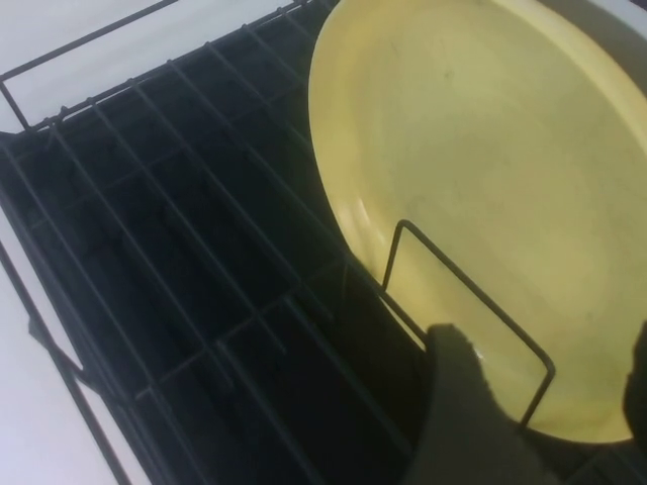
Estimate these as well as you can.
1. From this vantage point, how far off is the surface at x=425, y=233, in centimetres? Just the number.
28.7
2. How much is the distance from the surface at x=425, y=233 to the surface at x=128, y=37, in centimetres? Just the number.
27.5
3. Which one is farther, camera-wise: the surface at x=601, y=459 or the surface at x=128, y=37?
surface at x=128, y=37
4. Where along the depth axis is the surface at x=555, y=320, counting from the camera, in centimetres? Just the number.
23.8
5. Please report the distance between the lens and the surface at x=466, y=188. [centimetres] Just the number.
24.5
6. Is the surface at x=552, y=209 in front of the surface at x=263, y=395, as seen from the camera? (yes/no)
Yes.
